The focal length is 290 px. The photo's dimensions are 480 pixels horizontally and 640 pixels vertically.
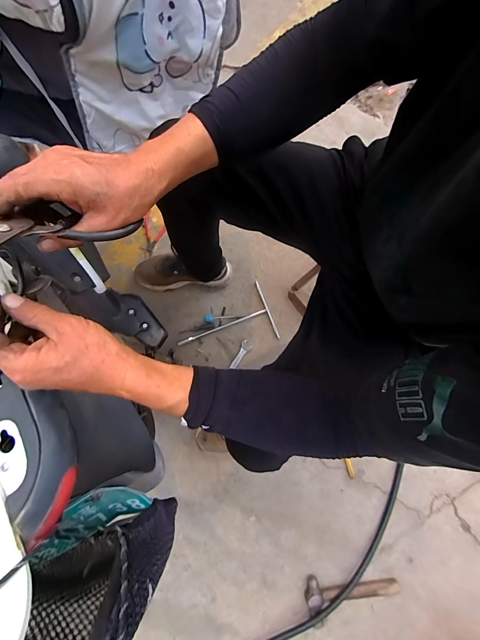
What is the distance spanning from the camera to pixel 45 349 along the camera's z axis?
0.24 meters

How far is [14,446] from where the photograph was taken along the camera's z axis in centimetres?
26.4

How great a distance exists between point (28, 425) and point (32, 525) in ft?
0.28

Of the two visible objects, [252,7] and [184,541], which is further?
[252,7]

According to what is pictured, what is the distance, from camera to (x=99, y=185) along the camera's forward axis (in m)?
0.25

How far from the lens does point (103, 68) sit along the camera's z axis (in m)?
0.51

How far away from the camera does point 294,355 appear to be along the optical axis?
43.8cm

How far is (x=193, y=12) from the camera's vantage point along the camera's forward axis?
0.46 m

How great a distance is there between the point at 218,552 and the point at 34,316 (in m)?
0.82

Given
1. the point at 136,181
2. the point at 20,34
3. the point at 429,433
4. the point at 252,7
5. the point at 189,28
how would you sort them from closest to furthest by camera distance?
the point at 429,433
the point at 136,181
the point at 189,28
the point at 20,34
the point at 252,7

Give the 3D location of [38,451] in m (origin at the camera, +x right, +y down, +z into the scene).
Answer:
(-0.187, 0.122, 0.265)

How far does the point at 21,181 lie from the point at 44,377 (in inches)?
6.35

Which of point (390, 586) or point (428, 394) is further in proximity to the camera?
point (390, 586)

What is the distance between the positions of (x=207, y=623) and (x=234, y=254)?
0.99 m

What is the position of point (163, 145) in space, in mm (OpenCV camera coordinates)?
(-76, -174, 283)

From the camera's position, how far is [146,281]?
32.61 inches

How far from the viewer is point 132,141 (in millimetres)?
657

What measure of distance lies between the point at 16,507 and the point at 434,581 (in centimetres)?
98.6

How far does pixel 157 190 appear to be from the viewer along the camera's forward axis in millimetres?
287

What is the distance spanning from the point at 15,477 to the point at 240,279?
0.72m

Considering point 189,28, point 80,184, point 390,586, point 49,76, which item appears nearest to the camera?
point 80,184

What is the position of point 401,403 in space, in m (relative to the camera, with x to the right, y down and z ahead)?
(0.135, 0.070, 0.238)

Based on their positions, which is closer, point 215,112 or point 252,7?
point 215,112
